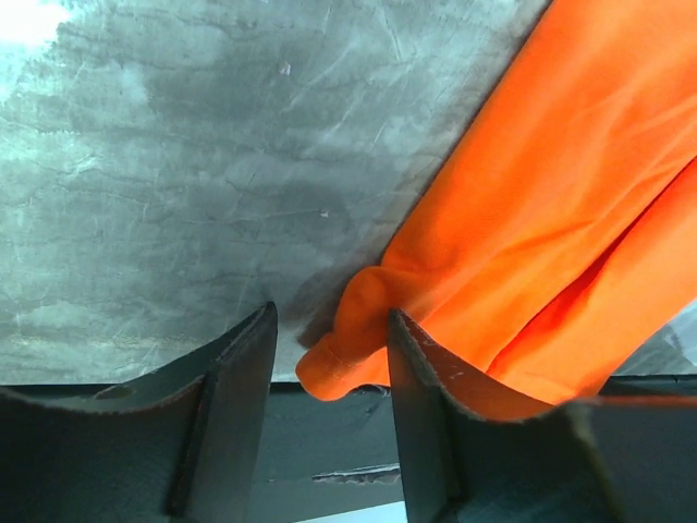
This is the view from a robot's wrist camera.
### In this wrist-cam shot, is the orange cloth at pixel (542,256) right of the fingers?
Yep

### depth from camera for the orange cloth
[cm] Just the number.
16.4

